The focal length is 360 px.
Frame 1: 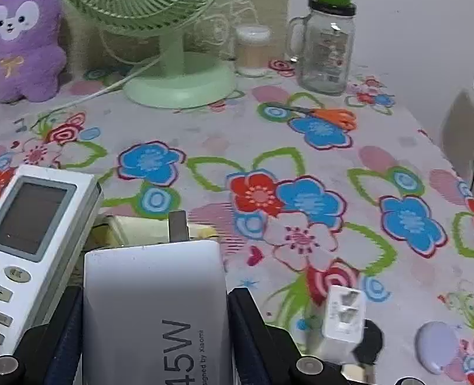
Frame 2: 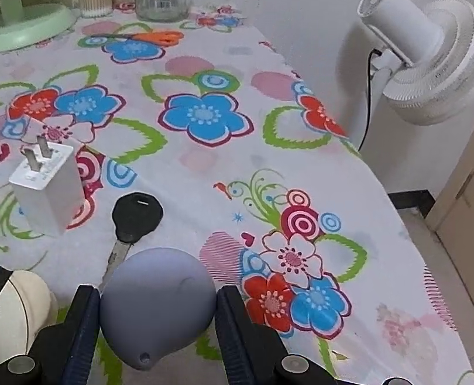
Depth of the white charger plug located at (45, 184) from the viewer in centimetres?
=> I'd say 17.6 centimetres.
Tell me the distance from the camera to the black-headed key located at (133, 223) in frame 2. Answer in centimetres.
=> It's 21.7 centimetres away.
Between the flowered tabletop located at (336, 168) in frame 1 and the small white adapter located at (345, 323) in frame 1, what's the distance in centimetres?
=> Somewhere around 21.9 centimetres.
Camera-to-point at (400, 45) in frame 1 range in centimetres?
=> Close to 64.0 centimetres.
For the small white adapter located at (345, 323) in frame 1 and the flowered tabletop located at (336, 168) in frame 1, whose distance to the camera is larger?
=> The flowered tabletop is the more distant one.
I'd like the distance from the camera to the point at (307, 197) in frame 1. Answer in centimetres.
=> Its depth is about 36.1 centimetres.
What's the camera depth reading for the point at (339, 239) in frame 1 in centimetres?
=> 32.2 centimetres, roughly.
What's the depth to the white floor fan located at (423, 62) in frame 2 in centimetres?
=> Maybe 58.7 centimetres.
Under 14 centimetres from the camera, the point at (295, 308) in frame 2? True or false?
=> False.
